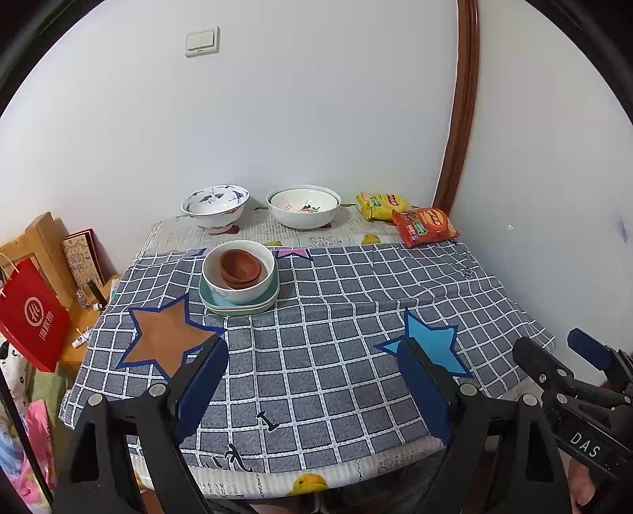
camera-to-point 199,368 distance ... 9 cm
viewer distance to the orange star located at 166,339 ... 33 cm
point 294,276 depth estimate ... 48 cm
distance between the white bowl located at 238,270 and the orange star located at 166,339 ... 17 cm
